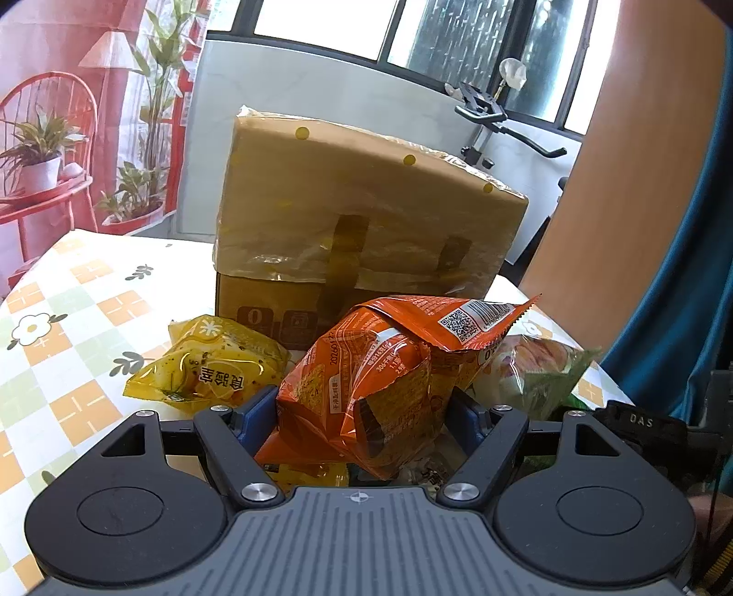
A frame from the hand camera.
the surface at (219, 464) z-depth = 6.8 cm
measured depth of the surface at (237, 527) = 4.8 cm
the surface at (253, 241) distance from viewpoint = 26.4 cm
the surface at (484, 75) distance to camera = 161.3 cm
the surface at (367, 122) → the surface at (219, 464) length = 172.3 cm
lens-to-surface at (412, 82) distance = 144.1 cm
